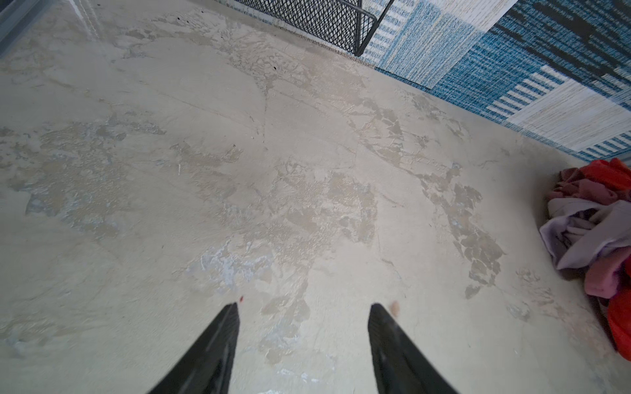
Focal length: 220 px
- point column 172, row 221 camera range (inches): 8.5
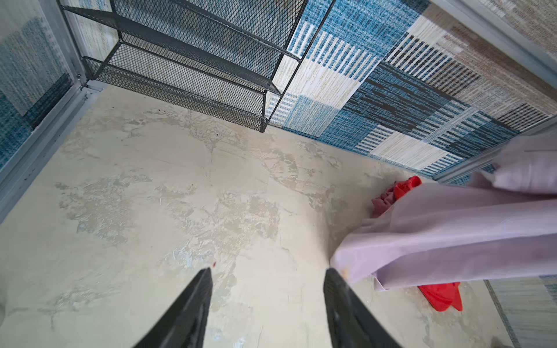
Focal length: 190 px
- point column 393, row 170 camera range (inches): 27.1
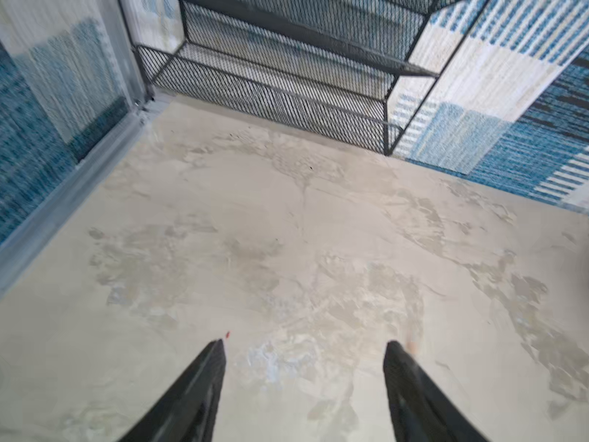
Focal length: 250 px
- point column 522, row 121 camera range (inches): 15.4
